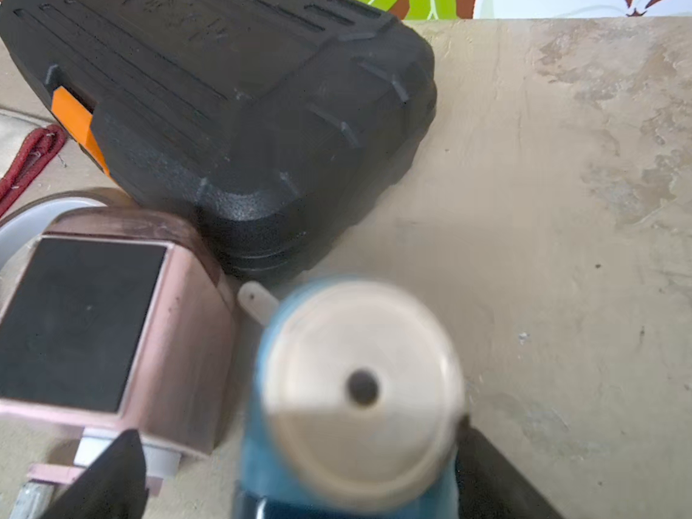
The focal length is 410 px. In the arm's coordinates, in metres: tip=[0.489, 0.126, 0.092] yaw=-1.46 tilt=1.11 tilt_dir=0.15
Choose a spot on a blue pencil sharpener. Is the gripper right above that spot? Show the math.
Blue pencil sharpener: at (347, 393)
Going straight down, the gripper lands at: (299, 453)
Gap right in the image ≈ 0.011 m
Gap up in the image ≈ 0.011 m
Image right, in the arm's axes = (cos(yaw), sin(yaw)) = (cos(-1.46), sin(-1.46)) = (0.111, -0.994)
Image up, in the arm's axes = (-sin(yaw), cos(yaw)) = (0.994, 0.111)
Move = gap right · image right + gap up · image up = 0.011 · (0.111, -0.994) + 0.011 · (0.994, 0.111) = (0.012, -0.010) m
New position = tip + move = (0.489, 0.126) + (0.012, -0.010) = (0.501, 0.116) m
Length of the move = √(0.012² + (-0.010)²) = 0.016 m
Lined up (within 0.02 m)? 0.016 < 0.02, so yes
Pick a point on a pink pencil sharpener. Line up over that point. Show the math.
Pink pencil sharpener: at (93, 324)
Going straight down, the gripper lands at: (299, 453)
Gap right in the image ≈ -0.057 m
Gap up in the image ≈ 0.029 m
Image right, in the arm's axes = (cos(yaw), sin(yaw)) = (cos(-1.46), sin(-1.46)) = (0.111, -0.994)
Image up, in the arm's axes = (-sin(yaw), cos(yaw)) = (0.994, 0.111)
Move = gap right · image right + gap up · image up = -0.057 · (0.111, -0.994) + 0.029 · (0.994, 0.111) = (0.022, 0.060) m
New position = tip + move = (0.489, 0.126) + (0.022, 0.060) = (0.511, 0.186) m
Length of the move = √(0.022² + 0.060²) = 0.064 m
Lined up before moving (within 0.02 m)? 0.064 ≥ 0.02, so no
